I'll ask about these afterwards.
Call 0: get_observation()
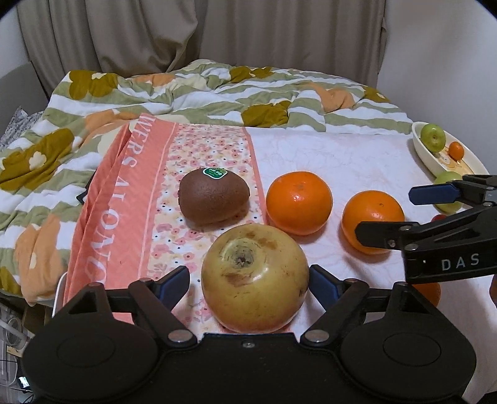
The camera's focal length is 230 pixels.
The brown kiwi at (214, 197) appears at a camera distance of 19.0 centimeters.
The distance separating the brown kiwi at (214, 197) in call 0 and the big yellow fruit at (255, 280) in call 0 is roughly 9.4 centimeters.
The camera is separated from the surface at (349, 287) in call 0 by 9.6 centimeters.
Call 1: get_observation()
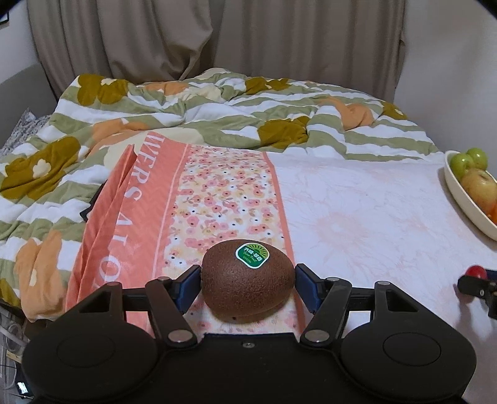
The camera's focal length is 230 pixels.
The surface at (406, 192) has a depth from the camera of 25.2 centimeters.
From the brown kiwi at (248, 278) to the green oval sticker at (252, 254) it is 1.5 centimeters.
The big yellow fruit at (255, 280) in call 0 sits 11.5 centimeters from the camera.
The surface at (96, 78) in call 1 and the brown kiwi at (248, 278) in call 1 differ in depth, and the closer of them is the brown kiwi at (248, 278) in call 1.
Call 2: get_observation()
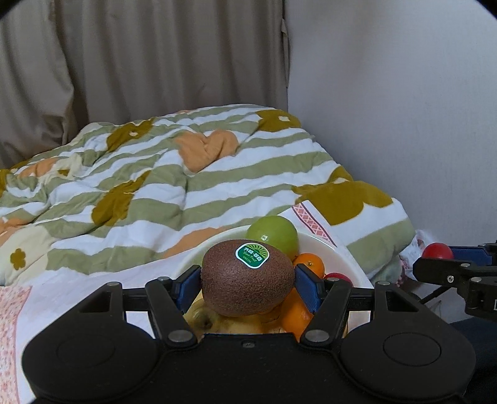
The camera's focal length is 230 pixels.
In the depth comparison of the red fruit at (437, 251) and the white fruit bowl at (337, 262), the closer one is the red fruit.
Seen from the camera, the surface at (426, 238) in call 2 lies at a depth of 57.0 centimeters.
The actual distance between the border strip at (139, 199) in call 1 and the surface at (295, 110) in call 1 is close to 70.8 centimeters.
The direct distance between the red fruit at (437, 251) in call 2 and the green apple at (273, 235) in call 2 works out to 14.5 centimeters.
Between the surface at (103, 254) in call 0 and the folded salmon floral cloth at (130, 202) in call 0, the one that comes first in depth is the surface at (103, 254) in call 0.
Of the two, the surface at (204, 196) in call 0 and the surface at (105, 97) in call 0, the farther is the surface at (105, 97) in call 0.
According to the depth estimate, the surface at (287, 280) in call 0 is 11.9 centimeters from the camera.
